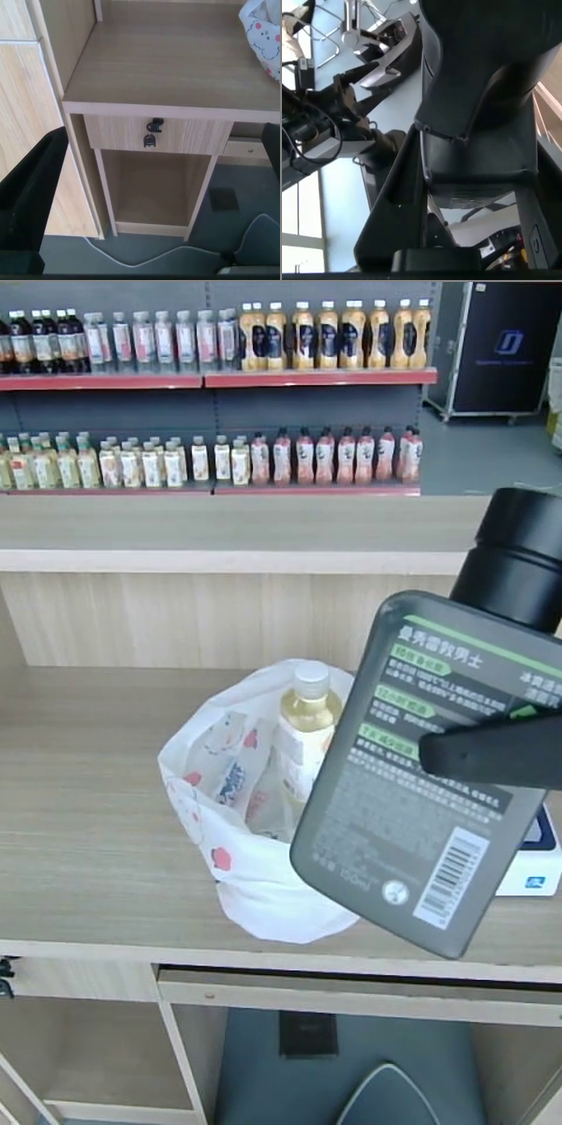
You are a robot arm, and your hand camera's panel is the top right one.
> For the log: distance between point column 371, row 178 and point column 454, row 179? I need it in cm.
60.6 centimetres.
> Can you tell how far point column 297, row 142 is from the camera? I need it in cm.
53.2 centimetres.
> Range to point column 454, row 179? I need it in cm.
7.9 centimetres.
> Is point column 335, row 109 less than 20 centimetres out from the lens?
No.
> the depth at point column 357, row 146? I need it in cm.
57.8 centimetres.
